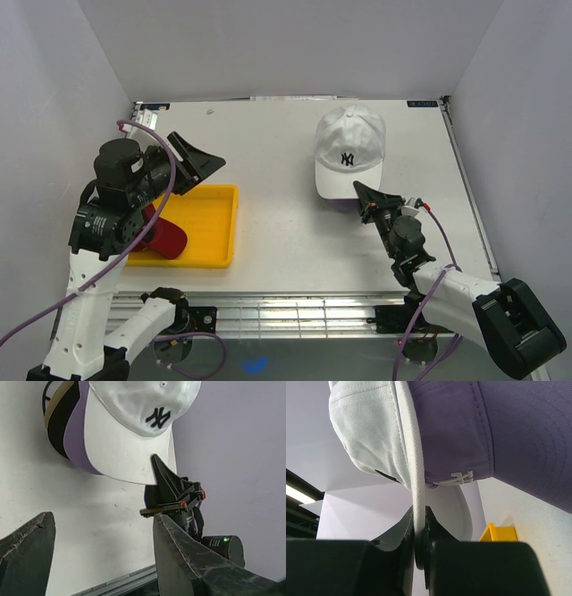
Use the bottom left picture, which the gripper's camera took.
depth reading for the surface at <258, 554>	85.5 cm.
depth of the black cap seen at <54, 438>	55.1 cm.
the tan cap seen at <52, 407> depth from viewpoint	52.8 cm.
the surface at <154, 440> depth (from camera)	51.2 cm.
